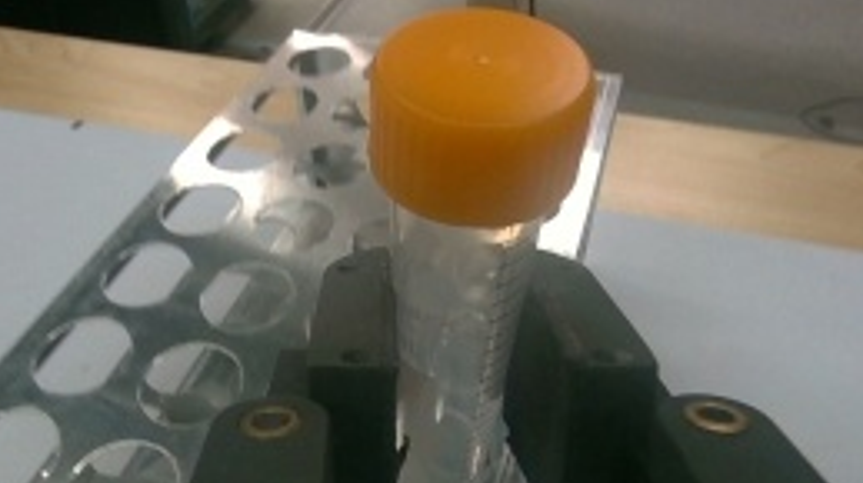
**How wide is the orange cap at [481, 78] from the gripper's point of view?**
1.9 cm

